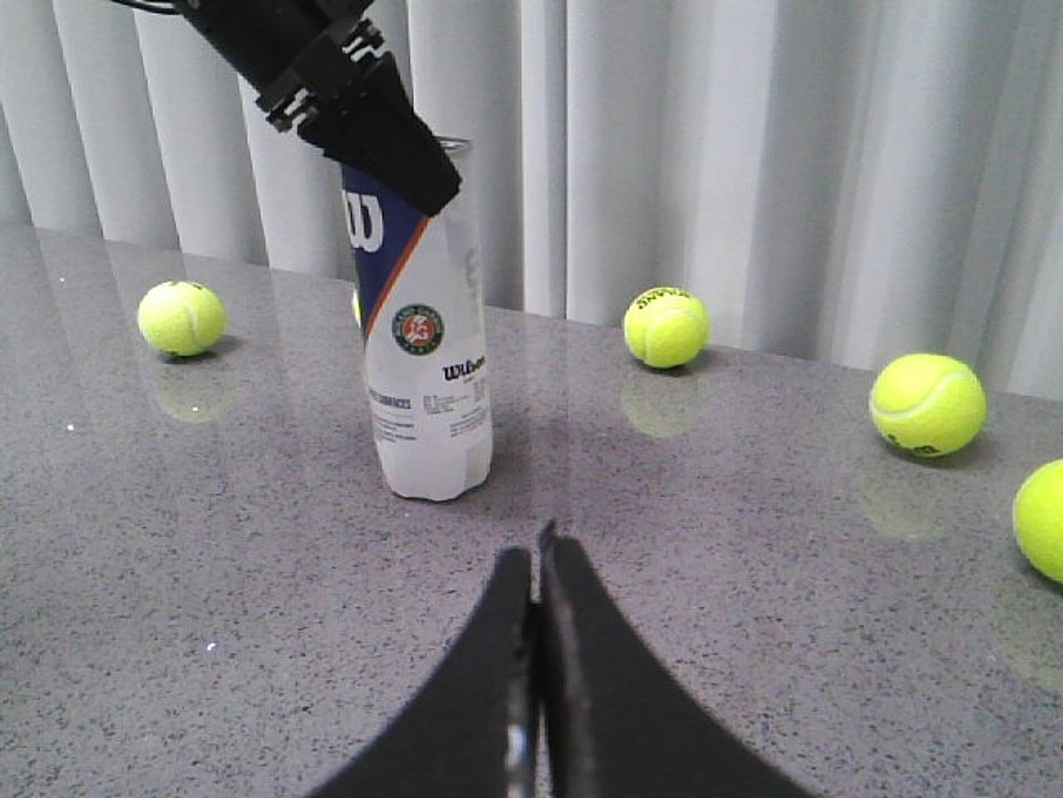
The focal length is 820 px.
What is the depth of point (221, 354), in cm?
73.6
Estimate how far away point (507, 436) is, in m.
0.585
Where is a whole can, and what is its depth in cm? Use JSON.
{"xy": [419, 281], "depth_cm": 43.5}
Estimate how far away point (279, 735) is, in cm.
34.7
